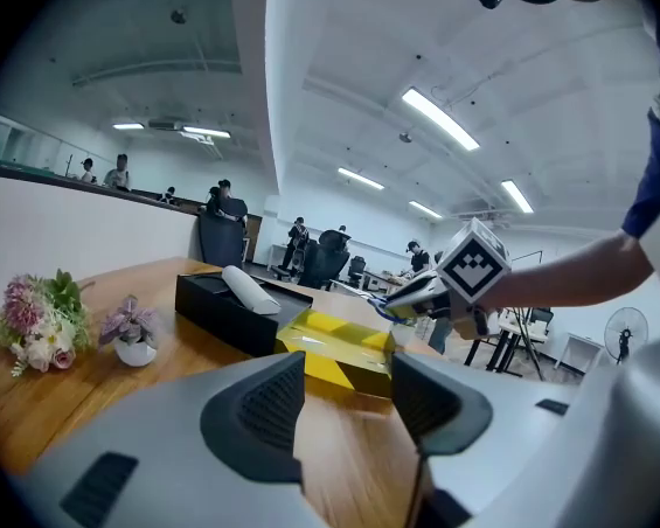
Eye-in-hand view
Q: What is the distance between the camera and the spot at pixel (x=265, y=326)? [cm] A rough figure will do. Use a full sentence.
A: The spot at pixel (x=265, y=326) appears at a camera distance of 27 centimeters.
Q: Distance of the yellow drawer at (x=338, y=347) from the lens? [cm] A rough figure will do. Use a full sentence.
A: In this image, the depth of the yellow drawer at (x=338, y=347) is roughly 38 centimeters.
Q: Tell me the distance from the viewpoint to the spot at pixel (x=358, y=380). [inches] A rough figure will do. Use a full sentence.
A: The spot at pixel (x=358, y=380) sits 10 inches from the camera.
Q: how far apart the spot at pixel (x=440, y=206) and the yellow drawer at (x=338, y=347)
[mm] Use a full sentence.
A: The spot at pixel (x=440, y=206) and the yellow drawer at (x=338, y=347) are 5981 millimeters apart.
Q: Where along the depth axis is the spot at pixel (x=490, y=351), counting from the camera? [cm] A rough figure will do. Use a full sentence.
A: In this image, the depth of the spot at pixel (x=490, y=351) is roughly 224 centimeters.
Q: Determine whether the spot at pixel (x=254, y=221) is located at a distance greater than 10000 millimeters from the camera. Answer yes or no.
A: no
